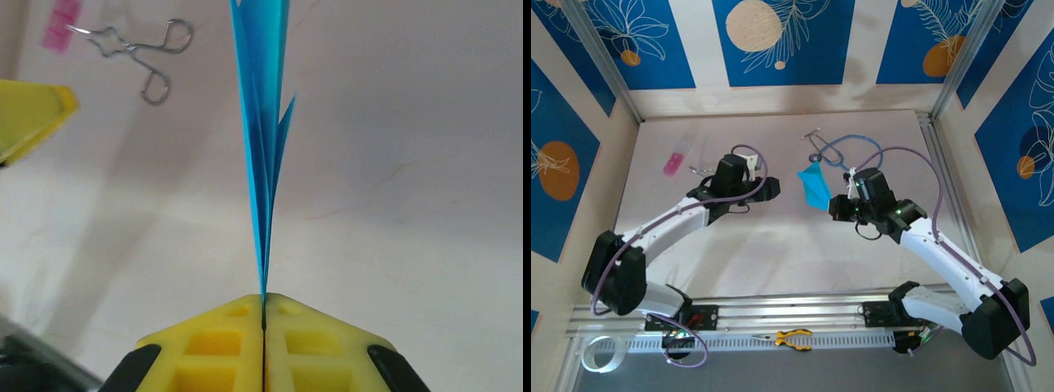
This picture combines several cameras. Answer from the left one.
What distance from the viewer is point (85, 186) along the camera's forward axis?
44.1 centimetres

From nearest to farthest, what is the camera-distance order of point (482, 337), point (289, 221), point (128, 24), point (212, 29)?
point (482, 337) → point (289, 221) → point (212, 29) → point (128, 24)

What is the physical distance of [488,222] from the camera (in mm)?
205

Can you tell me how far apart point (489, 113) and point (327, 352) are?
21.6 centimetres

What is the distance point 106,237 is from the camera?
1.321 ft

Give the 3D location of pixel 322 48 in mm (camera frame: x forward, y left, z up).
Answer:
(281, -56, 130)

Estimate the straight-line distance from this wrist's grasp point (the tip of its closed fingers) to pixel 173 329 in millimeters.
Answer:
31

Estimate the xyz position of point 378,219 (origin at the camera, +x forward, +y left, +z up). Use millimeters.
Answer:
(240, -88, -18)

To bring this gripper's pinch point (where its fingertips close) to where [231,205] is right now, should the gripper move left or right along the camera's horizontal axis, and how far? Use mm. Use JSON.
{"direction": "left", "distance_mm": 29}

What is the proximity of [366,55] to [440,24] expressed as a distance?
2.13 inches

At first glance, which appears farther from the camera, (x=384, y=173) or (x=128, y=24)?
(x=128, y=24)

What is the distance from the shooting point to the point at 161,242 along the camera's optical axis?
0.353 m

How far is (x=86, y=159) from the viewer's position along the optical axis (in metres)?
0.447

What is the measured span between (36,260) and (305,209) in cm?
44.2

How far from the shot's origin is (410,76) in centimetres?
24.1

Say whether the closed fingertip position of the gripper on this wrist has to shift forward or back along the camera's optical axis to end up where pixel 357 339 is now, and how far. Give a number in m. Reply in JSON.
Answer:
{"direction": "back", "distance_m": 0.028}

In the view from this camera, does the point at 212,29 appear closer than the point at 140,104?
Yes

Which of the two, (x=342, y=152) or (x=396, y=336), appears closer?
(x=396, y=336)

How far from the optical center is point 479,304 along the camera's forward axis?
0.202 m

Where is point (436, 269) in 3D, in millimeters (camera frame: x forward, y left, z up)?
(217, -120, -50)

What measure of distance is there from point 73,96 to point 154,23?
0.252m

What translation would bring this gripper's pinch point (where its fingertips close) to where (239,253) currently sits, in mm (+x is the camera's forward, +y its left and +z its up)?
(205, 20, -20)

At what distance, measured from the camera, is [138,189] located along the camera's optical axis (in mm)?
383

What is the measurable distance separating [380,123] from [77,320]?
42.6 centimetres

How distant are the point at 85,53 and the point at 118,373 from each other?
21.74 inches

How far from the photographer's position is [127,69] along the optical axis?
1.399 feet

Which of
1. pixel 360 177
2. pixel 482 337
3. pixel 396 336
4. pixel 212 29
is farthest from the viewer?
pixel 212 29
